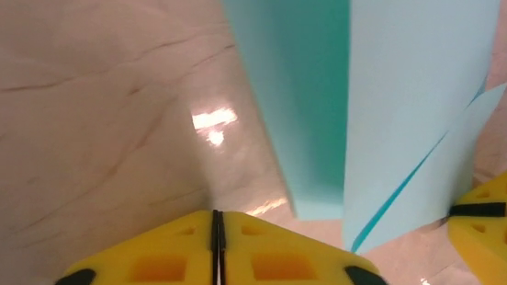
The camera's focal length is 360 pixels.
For the fingers to point right at the sheet at [404, 38], the wrist-cam view says move up.
The fingertips would draw even with the sheet at [404, 38] after a forward move of four centimetres.
The sheet at [404, 38] is positioned to the gripper's right.
